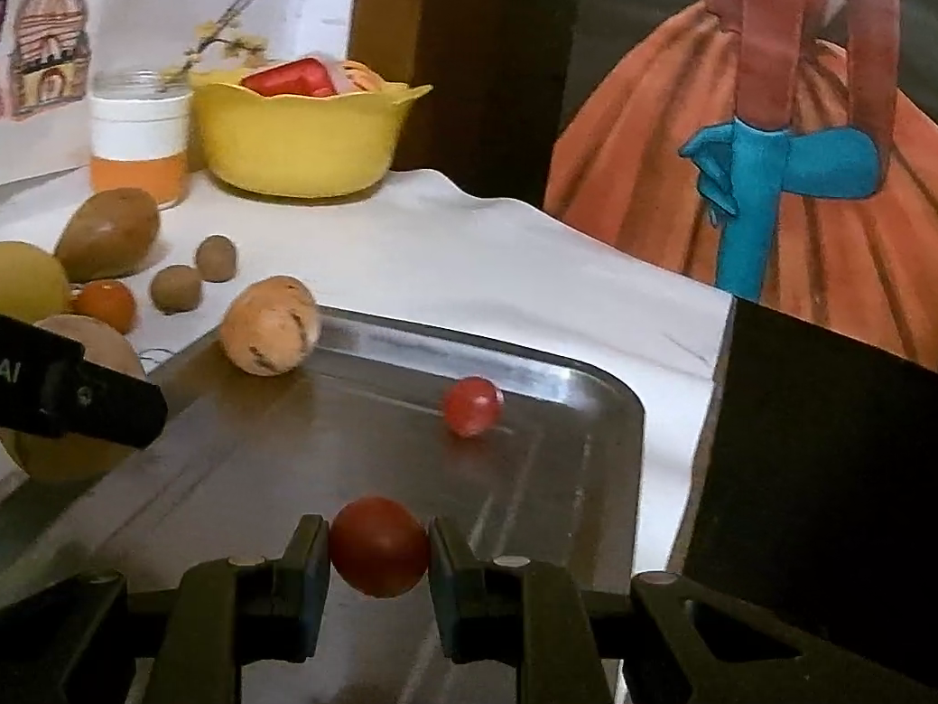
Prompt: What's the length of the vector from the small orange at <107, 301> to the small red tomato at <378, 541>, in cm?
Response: 23.6

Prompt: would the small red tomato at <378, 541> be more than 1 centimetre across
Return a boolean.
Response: True

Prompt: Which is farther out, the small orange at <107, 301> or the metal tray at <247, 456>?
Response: small orange

